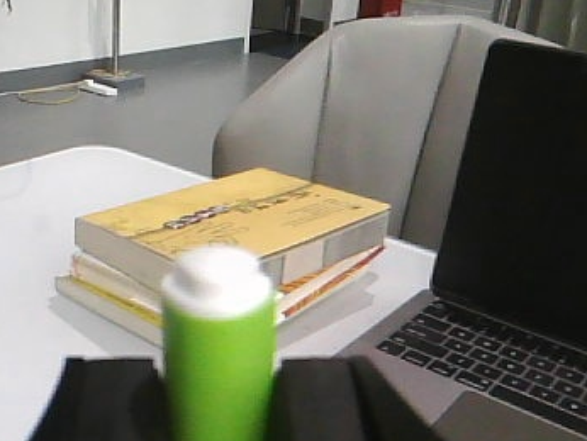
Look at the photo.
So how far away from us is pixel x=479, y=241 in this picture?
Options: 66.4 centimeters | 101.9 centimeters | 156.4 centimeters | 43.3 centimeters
66.4 centimeters

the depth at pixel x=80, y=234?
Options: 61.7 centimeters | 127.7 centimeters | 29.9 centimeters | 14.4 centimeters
61.7 centimeters

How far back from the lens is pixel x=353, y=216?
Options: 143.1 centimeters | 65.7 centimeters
65.7 centimeters

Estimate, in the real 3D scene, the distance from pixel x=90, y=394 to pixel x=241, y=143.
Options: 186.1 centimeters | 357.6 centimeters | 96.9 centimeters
96.9 centimeters

